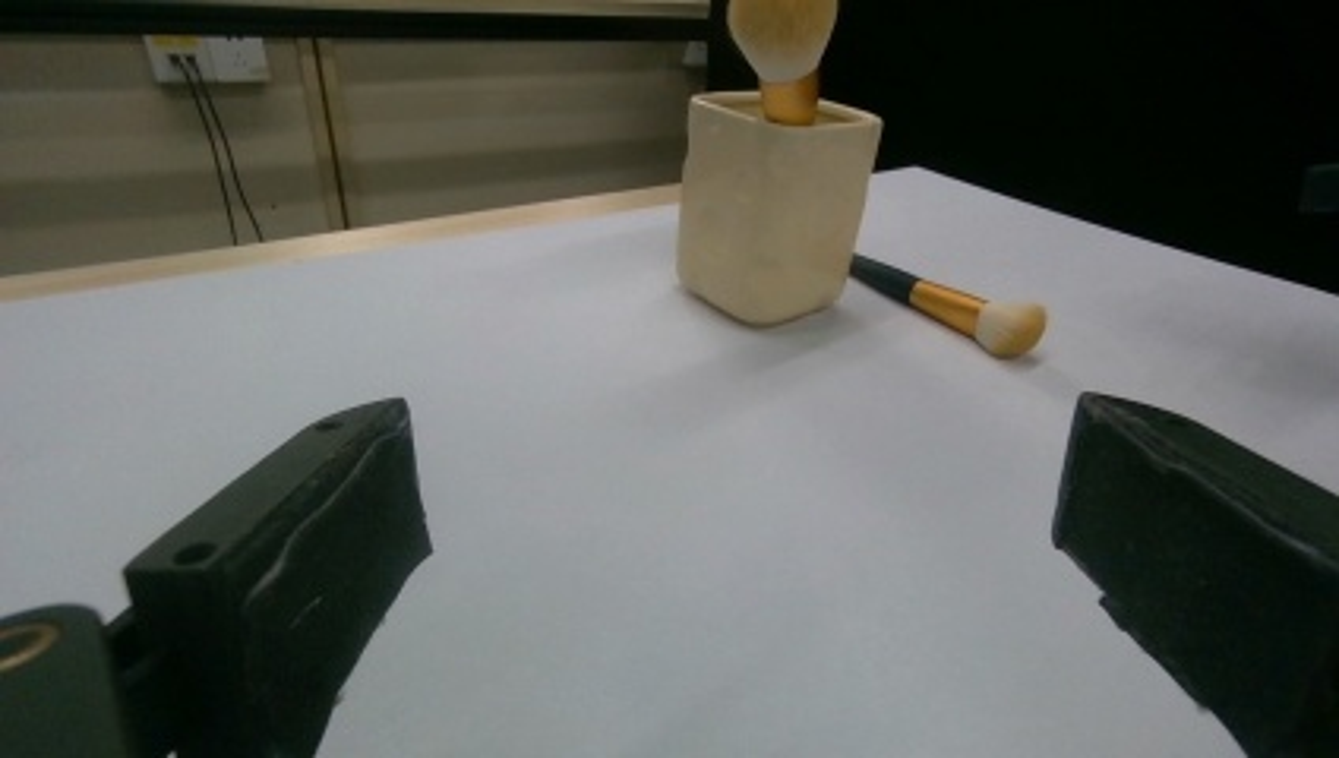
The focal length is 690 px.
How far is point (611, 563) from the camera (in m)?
0.23
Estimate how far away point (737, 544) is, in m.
0.24
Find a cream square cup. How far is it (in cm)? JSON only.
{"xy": [775, 203], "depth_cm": 33.5}
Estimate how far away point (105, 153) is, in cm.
114.1
